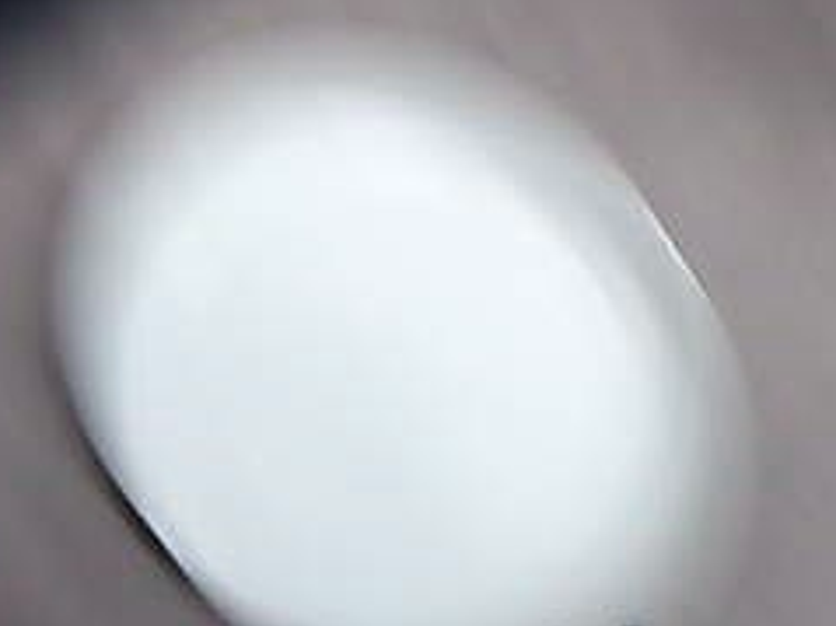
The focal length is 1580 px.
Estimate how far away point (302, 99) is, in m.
0.504
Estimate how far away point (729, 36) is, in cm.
58.8
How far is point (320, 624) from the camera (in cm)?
42.7
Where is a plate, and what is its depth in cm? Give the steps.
Location: (400, 368)
Opposite edges: (152, 526), (637, 194)
Size in pixels = √((637 − 152)² + (526 − 194)²) = 588 px
True size ≈ 18.4 cm
Distance = focal length × true size / size in pixels = 1580 × 18.4 / 588 = 49.4 cm
